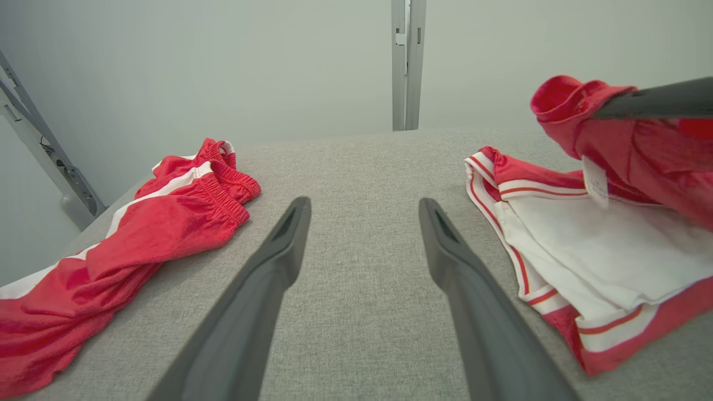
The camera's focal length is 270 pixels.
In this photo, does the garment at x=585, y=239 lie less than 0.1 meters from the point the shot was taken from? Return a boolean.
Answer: False
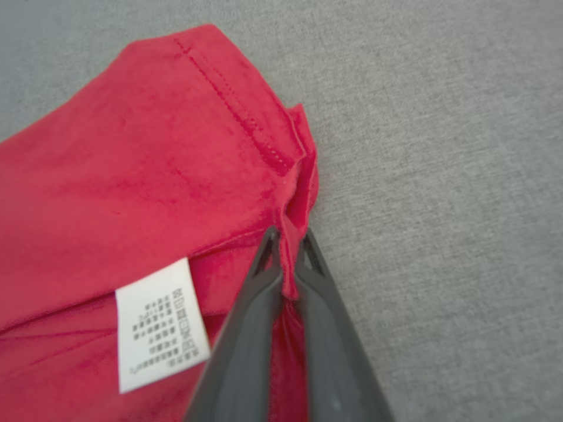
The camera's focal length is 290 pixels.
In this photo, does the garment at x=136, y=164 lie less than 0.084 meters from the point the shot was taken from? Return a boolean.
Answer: False
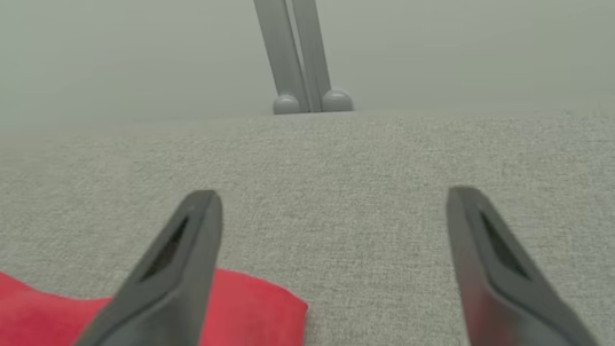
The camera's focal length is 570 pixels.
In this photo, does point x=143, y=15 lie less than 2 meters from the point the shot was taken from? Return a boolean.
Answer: True
